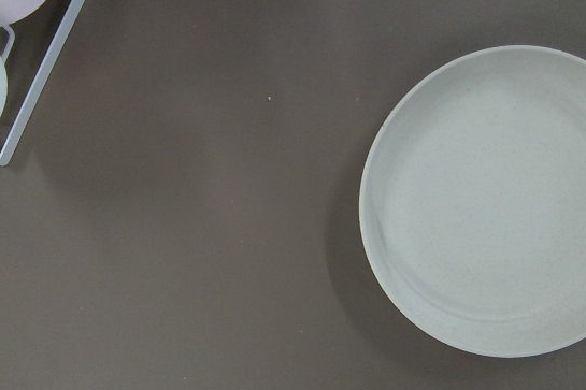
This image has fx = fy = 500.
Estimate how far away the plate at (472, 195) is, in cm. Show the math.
True span ≈ 20.1 cm
Opposite edges: (472, 54), (472, 351)
Span in the image = 351 - 54 = 297 px
Depth = focal length · true span / span in the image = 500 · 20.1 / 297 = 33.8 cm
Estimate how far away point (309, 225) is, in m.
0.352
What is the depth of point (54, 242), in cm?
35.1
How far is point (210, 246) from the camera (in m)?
0.352
